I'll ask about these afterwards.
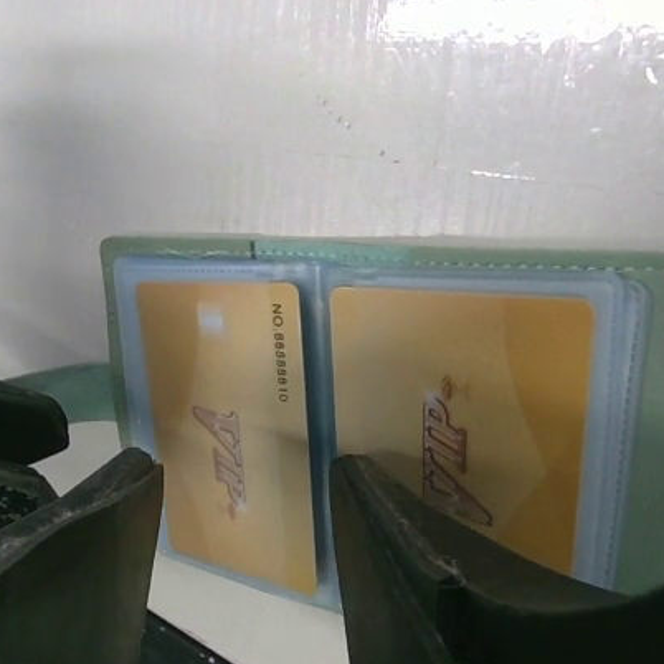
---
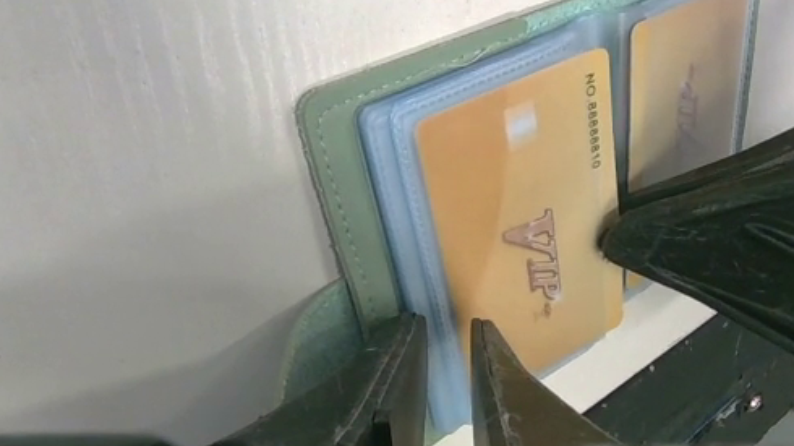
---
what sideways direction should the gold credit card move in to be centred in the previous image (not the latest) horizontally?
Right.

